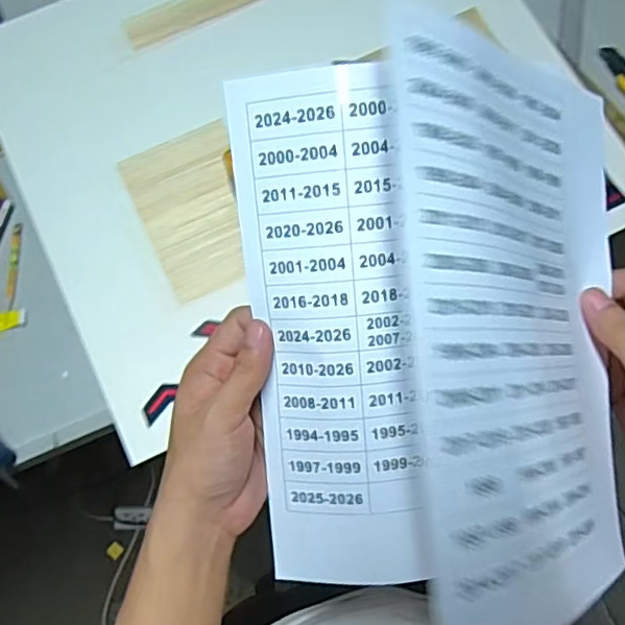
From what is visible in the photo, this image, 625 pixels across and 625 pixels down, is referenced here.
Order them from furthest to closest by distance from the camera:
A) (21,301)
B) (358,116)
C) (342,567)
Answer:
1. (21,301)
2. (342,567)
3. (358,116)

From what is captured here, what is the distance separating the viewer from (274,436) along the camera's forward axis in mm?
382

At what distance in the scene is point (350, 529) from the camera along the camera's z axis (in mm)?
379

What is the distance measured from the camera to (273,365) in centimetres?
37.6

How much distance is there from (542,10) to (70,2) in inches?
23.78

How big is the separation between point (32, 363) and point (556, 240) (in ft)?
1.843

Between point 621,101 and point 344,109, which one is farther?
point 621,101

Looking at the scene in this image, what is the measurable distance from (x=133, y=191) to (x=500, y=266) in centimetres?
54.9

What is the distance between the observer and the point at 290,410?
374mm

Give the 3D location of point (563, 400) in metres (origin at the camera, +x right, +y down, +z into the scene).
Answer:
(0.139, 0.049, 0.358)

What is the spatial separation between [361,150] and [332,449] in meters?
0.168

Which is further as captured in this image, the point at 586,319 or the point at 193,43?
the point at 193,43

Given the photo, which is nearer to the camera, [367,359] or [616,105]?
[367,359]

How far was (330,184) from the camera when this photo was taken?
1.135 feet

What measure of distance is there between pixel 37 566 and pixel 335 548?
114.1cm

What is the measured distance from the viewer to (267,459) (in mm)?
387

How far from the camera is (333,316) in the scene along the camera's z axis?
357 mm

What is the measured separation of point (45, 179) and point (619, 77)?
700mm

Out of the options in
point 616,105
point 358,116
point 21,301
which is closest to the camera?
point 358,116

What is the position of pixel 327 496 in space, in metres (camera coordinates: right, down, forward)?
(0.008, 0.109, 0.378)

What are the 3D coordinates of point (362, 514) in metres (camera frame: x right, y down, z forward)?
(0.029, 0.119, 0.375)

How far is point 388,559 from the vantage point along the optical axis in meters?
0.376

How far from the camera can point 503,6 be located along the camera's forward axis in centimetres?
83.4
